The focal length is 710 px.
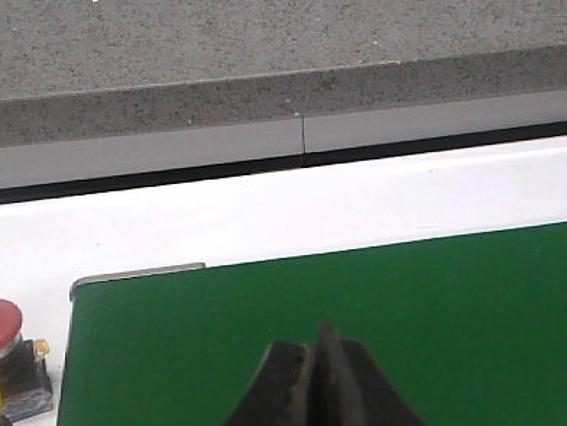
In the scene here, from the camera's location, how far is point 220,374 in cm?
37.2

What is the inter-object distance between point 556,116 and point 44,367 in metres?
0.453

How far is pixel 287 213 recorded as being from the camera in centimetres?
56.4

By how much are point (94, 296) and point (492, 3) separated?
1.333 feet

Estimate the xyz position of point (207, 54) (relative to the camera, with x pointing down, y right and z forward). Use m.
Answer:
(-0.124, -0.059, 0.563)

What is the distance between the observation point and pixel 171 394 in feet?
1.196

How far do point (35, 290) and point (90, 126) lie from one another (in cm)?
13.0

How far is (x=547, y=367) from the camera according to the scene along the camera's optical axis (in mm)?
360

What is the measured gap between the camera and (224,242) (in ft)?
1.779

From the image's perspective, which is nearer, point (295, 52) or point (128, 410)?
point (128, 410)

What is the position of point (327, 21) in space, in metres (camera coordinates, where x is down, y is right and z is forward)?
(-0.159, 0.037, 0.592)

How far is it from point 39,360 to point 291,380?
0.369 m

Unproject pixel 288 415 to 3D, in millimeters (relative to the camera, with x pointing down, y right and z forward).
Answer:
(25, 1, 89)

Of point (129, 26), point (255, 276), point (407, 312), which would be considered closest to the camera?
point (407, 312)

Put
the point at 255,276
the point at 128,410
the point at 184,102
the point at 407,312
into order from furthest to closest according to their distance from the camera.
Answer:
the point at 184,102 → the point at 255,276 → the point at 407,312 → the point at 128,410

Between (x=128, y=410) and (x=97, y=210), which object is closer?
(x=128, y=410)

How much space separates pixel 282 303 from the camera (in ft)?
1.324

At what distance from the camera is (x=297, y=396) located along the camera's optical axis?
3.72 inches

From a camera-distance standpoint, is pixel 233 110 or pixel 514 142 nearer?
pixel 233 110

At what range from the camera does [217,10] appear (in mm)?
615

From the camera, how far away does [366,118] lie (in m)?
0.587

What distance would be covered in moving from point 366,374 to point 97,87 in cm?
47.3

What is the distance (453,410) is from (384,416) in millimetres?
279
